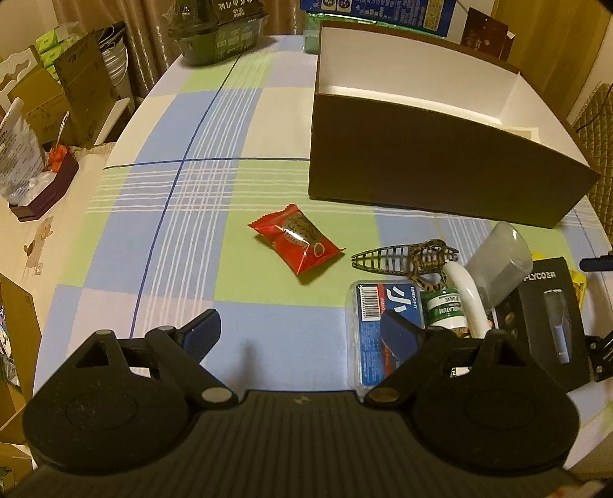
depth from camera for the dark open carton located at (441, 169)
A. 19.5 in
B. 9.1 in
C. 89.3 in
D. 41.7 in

B.

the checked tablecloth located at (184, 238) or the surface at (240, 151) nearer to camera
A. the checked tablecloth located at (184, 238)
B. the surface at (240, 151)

A.

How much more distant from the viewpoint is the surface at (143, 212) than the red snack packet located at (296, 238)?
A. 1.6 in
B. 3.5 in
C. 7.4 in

A.

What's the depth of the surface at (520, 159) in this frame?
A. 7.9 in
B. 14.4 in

A.

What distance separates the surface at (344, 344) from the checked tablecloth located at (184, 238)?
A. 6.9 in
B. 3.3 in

A.

